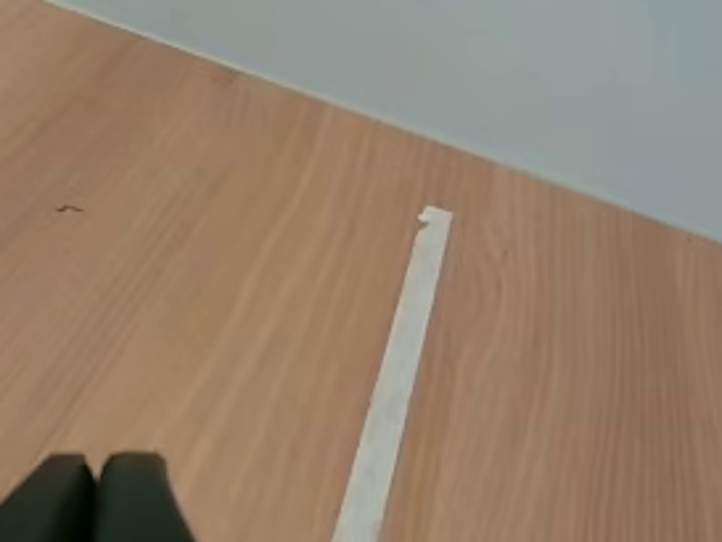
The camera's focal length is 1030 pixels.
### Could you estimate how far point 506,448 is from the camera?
roughly 34 centimeters

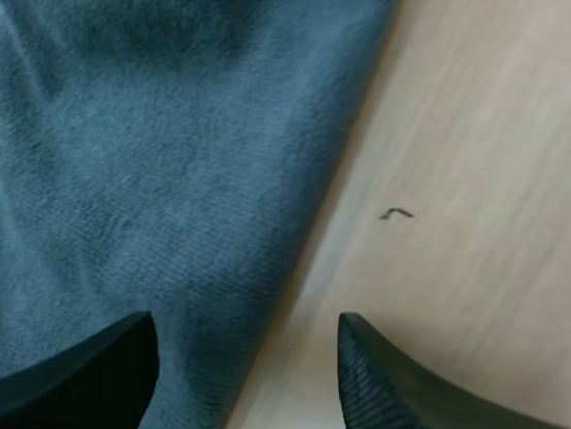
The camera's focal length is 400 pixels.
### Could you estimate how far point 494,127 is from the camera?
roughly 12 centimeters

